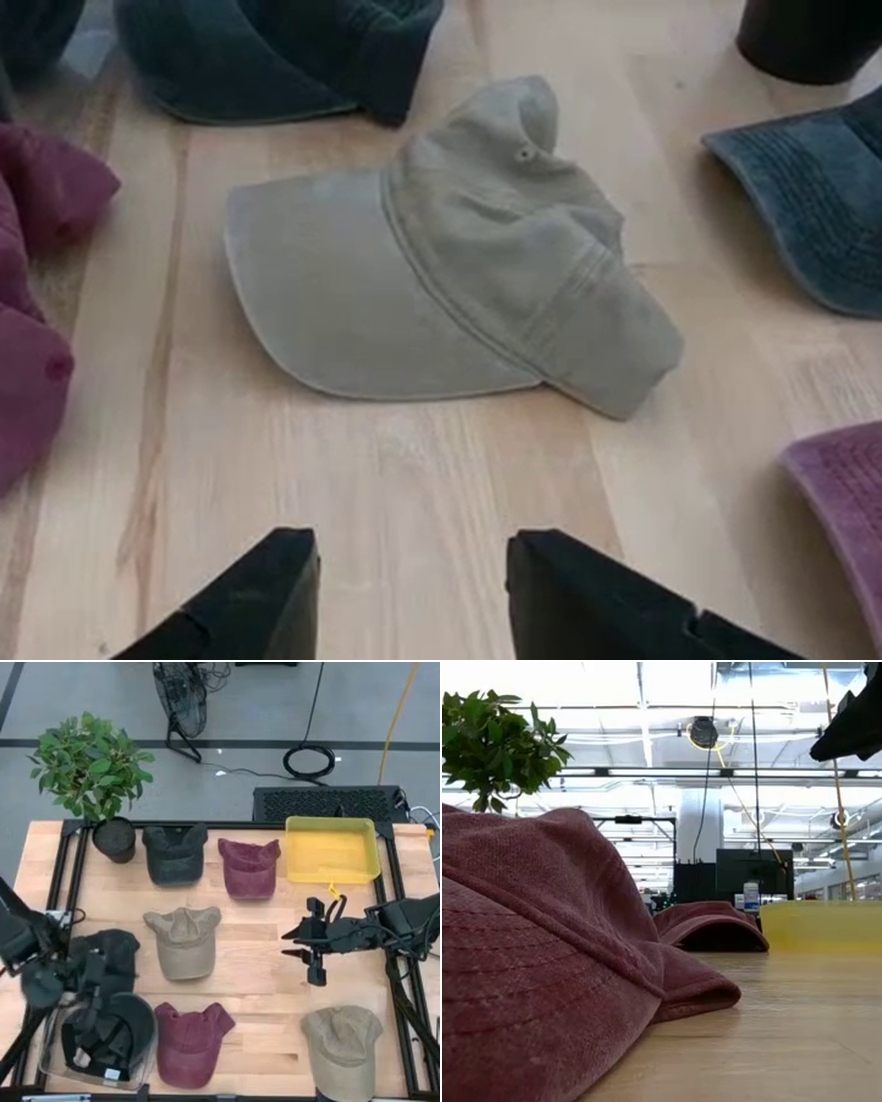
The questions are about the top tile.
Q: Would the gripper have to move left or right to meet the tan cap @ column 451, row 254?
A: Horizontally, the tan cap @ column 451, row 254 is offset from the gripper to the right.
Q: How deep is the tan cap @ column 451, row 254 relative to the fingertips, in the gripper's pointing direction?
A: The remaining forward travel before the fingers are even with the tan cap @ column 451, row 254 is 22.9 centimetres.
